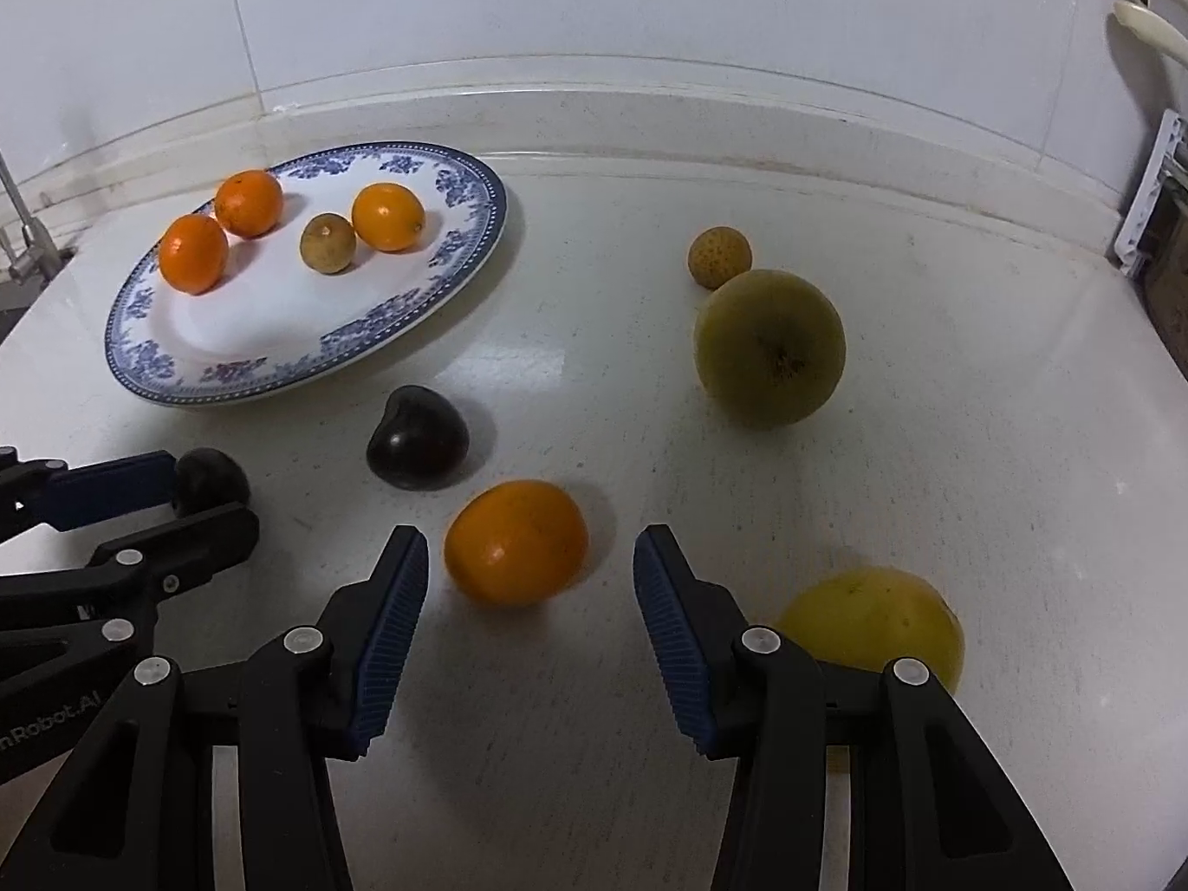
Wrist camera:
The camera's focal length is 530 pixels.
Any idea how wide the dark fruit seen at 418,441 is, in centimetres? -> Probably around 2.5 centimetres.
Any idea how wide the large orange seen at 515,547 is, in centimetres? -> Probably around 3.4 centimetres.
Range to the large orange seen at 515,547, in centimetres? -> 11.6 centimetres.
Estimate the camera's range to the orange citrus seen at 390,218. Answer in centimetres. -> 22.0 centimetres, roughly.
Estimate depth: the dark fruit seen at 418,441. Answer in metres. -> The dark fruit seen at 418,441 sits about 0.141 metres away.
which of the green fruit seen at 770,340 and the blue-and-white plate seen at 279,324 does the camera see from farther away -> The blue-and-white plate is further away.
